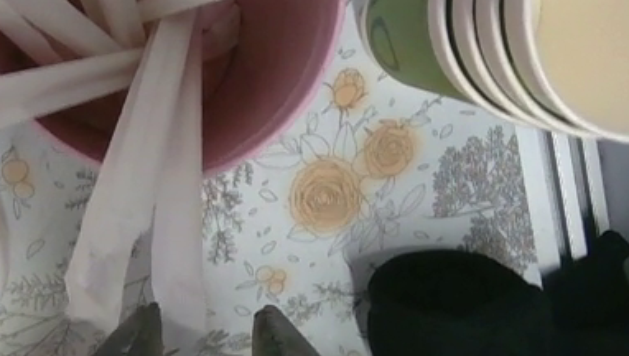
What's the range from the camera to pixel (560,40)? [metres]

Roughly 0.319 m

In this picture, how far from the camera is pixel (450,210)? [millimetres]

Roughly 404 mm

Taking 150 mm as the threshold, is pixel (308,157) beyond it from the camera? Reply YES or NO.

YES

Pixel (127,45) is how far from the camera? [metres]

Roughly 0.203 m

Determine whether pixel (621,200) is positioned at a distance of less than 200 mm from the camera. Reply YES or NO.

NO

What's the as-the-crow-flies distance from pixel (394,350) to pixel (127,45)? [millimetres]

Roughly 217 mm

